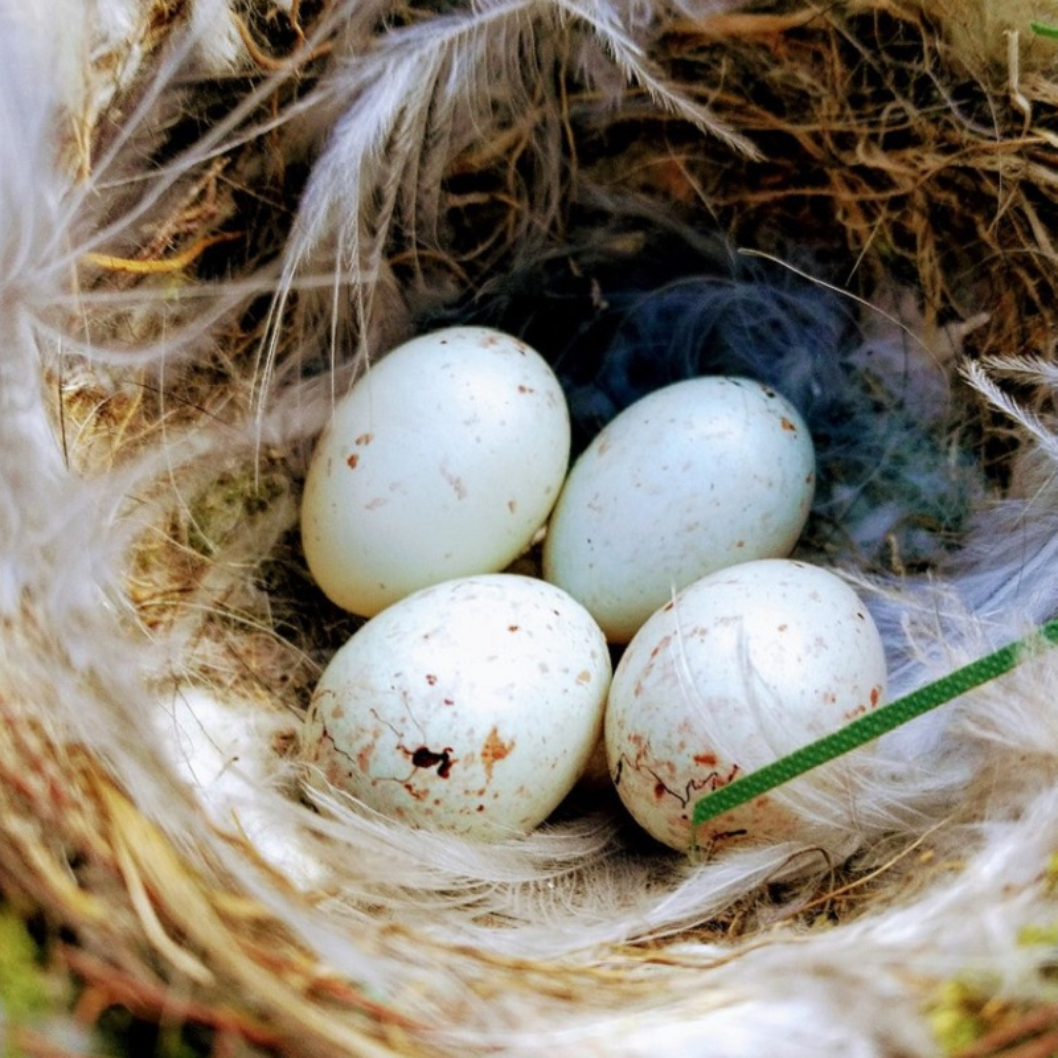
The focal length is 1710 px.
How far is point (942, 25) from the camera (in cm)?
10.8
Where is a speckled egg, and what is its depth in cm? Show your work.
Location: (464, 705)
Edges: (316, 762), (607, 651)
Size in the image = √((607 - 316)² + (762 - 651)²) = 311 px
True size ≈ 1.8 cm
Depth = focal length × true size / size in the image = 1710 × 1.8 / 311 = 9.9 cm
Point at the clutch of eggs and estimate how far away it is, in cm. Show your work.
Location: (611, 560)
Edges: (302, 527), (882, 679)
Size in the image = √((882 - 302)² + (679 - 527)²) = 600 px
True size ≈ 3.6 cm
Depth = focal length × true size / size in the image = 1710 × 3.6 / 600 = 10.3 cm
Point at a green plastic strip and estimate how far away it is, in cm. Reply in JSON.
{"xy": [992, 663], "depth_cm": 8.4}
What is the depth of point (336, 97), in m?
0.106
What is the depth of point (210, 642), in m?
0.105
